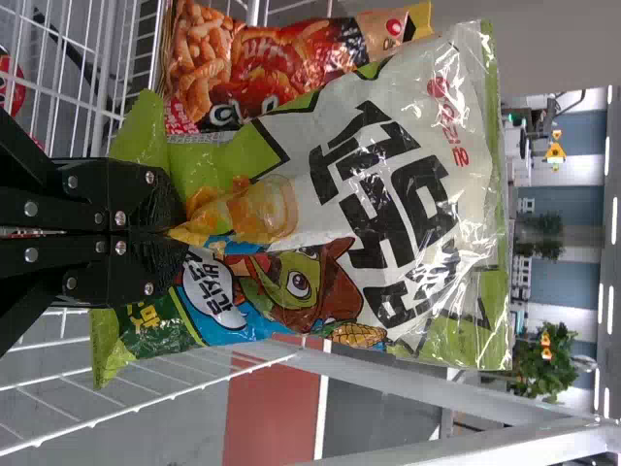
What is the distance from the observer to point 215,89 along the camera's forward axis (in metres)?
0.288

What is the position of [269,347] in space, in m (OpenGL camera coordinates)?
(-0.040, -0.103, -0.339)

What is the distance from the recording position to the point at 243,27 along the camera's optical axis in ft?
1.044

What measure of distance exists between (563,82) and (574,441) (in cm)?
188.7

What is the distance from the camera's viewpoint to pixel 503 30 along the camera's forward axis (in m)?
1.362

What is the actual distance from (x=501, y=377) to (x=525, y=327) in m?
1.054

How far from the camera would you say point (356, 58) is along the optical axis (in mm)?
279

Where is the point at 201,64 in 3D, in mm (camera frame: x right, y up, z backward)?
(-89, 131, -298)

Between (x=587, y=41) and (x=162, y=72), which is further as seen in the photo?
(x=587, y=41)

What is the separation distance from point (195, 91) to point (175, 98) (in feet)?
0.055

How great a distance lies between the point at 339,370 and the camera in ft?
1.012

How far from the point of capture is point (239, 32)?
315mm

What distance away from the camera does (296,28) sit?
0.294m

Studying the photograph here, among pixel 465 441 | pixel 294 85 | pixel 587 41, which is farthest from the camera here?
pixel 587 41

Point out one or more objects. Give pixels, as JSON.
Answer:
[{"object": "bag", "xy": [389, 195]}]

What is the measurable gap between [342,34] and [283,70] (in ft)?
0.165

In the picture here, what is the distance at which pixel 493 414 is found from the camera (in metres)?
0.251

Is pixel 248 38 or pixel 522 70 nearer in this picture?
pixel 248 38
